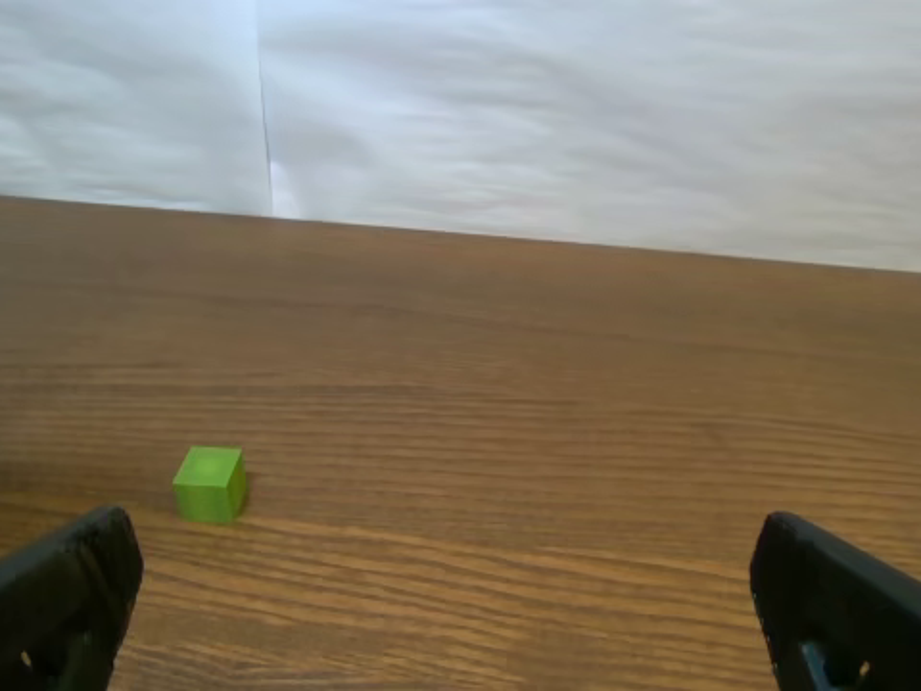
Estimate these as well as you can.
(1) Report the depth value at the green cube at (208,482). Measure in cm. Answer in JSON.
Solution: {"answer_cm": 30.5}
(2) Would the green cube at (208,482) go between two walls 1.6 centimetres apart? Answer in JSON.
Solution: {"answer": false}
